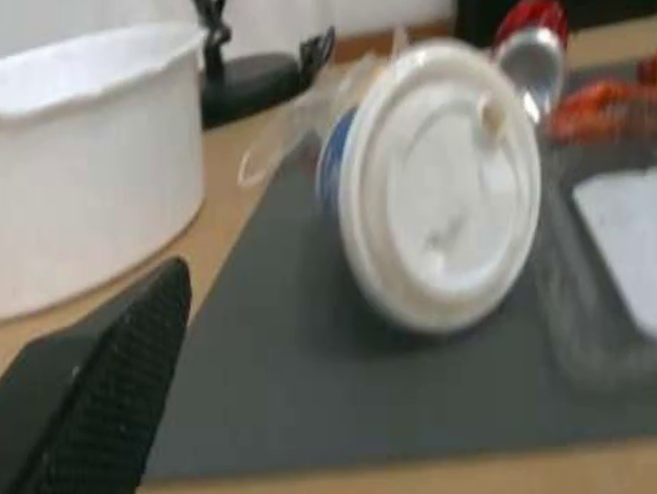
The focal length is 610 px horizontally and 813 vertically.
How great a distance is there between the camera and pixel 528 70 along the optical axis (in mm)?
410

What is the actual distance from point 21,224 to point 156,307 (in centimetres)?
27.6

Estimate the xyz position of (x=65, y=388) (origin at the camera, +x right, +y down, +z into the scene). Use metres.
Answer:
(-0.035, 0.014, 0.087)

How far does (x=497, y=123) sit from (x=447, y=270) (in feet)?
0.161

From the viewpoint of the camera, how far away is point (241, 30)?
81.4 cm

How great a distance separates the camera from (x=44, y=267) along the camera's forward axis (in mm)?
361

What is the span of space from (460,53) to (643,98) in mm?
195

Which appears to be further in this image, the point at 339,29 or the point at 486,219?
the point at 339,29

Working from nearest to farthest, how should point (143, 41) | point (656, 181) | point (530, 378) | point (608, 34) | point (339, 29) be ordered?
1. point (530, 378)
2. point (656, 181)
3. point (143, 41)
4. point (608, 34)
5. point (339, 29)

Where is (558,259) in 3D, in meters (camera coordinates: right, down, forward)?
(0.108, 0.004, 0.276)

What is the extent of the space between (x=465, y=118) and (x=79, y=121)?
0.697ft

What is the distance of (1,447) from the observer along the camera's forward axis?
0.080 meters

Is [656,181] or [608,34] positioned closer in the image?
[656,181]

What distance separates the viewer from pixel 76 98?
1.083ft

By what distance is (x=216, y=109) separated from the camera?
634 mm

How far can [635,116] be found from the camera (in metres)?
0.366

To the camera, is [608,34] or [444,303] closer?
[444,303]

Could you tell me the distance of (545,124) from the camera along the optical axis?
389 mm

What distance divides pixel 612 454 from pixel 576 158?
0.650ft

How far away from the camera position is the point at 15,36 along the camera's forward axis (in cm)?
88.0

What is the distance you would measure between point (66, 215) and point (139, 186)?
4.2cm

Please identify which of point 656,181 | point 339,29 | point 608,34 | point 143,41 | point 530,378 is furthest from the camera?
point 339,29

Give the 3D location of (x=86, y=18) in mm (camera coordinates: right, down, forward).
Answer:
(-329, -236, 853)
